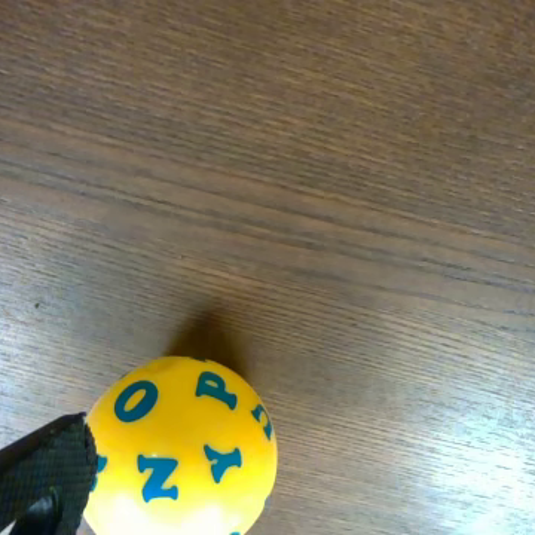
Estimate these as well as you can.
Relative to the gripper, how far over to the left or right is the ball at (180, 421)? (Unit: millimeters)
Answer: Left by 42 mm.
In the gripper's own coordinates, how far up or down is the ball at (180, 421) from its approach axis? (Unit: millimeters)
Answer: Down by 31 mm.
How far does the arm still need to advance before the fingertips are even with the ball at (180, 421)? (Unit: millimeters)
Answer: About 37 mm.
